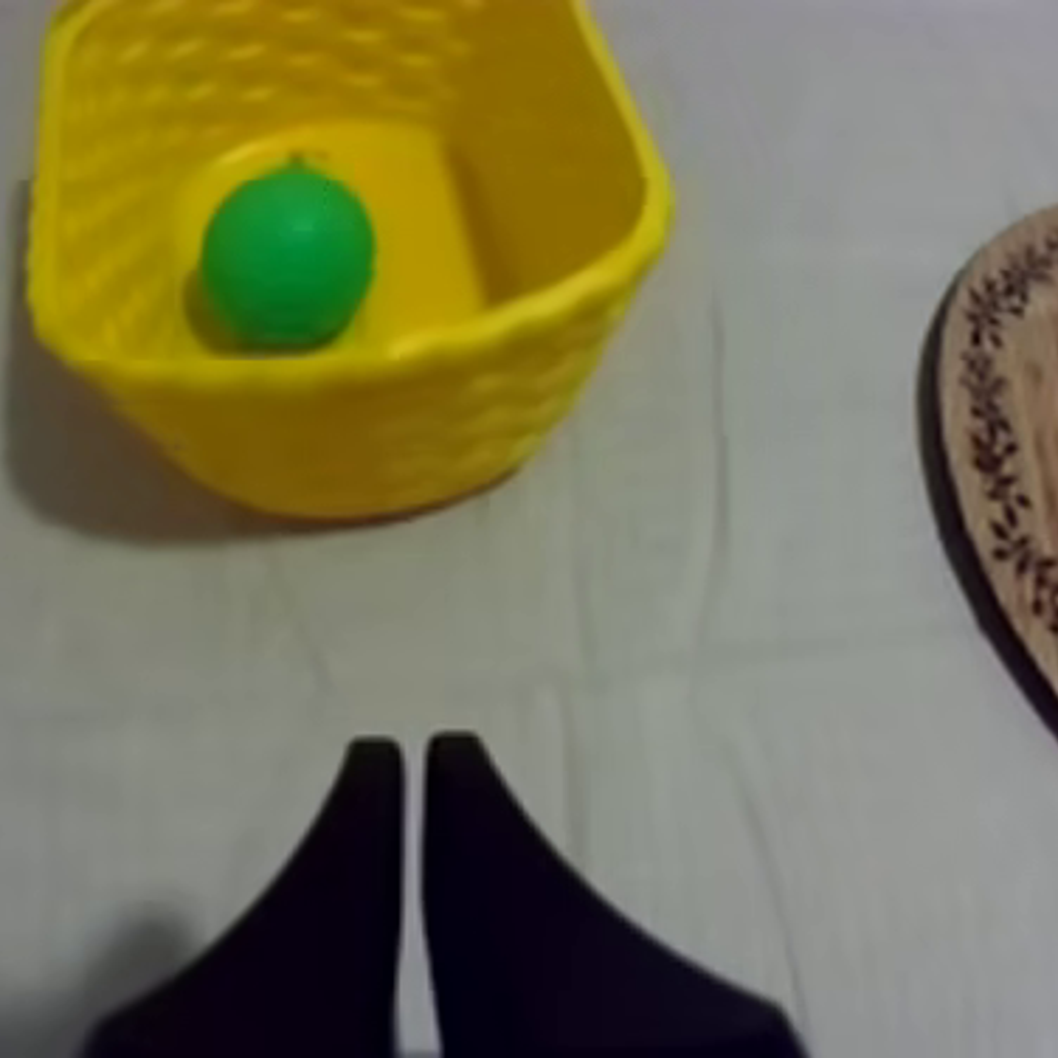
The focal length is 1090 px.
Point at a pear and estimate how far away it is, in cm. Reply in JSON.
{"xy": [291, 257], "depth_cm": 37.7}
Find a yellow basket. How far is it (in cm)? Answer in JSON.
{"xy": [384, 423], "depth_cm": 30.9}
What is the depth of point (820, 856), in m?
0.321
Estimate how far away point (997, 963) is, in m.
0.297
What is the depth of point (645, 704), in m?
0.350
